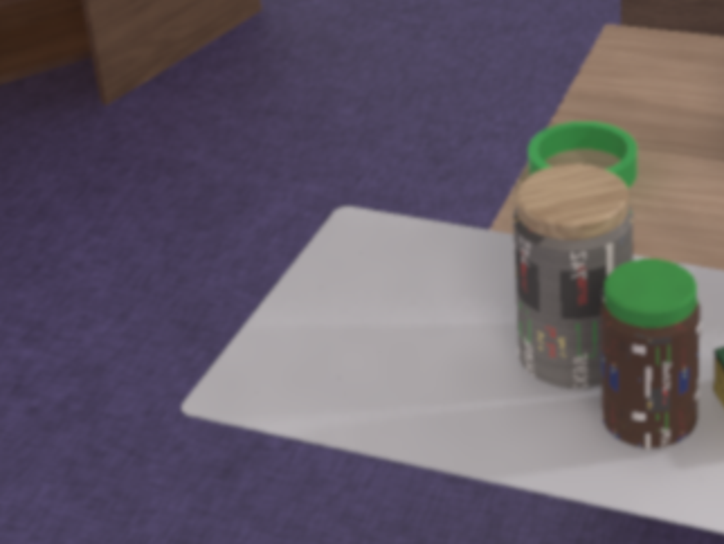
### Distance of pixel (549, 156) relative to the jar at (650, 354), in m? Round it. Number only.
0.4

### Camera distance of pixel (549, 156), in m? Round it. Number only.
1.5

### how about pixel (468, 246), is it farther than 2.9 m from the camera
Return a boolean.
false

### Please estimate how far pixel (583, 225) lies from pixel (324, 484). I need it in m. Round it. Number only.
1.1

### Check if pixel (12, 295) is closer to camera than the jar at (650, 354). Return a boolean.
false

